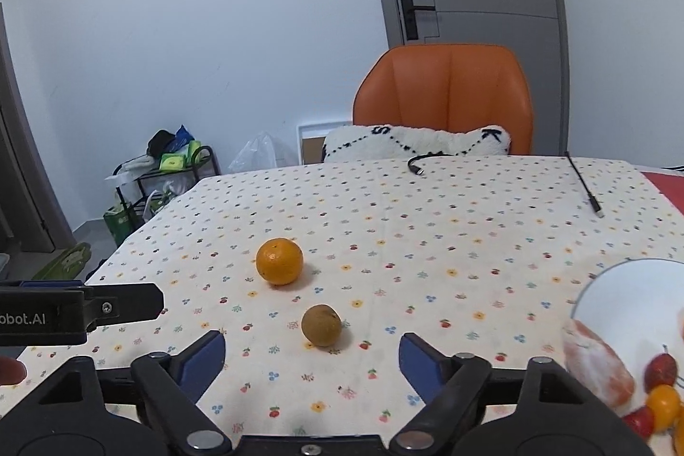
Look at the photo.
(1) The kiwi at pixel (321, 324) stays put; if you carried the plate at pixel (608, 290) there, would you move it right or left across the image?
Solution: left
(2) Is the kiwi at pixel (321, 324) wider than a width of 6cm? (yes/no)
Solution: no
